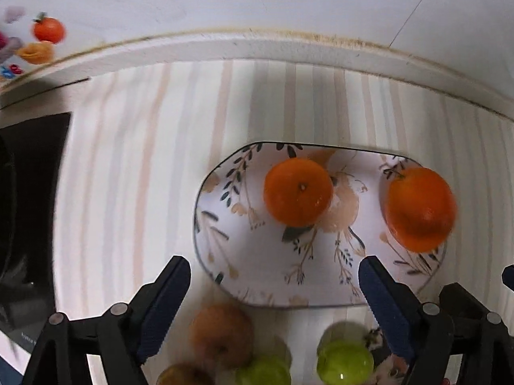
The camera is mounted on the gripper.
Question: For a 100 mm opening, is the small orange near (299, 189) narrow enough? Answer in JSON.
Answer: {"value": true}

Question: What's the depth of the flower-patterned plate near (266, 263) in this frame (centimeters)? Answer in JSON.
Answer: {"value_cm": 23.7}

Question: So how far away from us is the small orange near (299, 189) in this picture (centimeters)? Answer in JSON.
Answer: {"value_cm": 20.3}

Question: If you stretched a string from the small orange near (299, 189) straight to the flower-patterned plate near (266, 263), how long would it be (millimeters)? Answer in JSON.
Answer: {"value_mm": 86}

